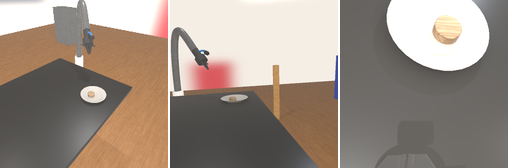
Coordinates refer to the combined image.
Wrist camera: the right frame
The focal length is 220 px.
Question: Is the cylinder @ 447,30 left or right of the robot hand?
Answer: right

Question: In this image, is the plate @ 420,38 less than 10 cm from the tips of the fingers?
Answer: No

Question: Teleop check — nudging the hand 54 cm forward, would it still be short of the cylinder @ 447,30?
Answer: No

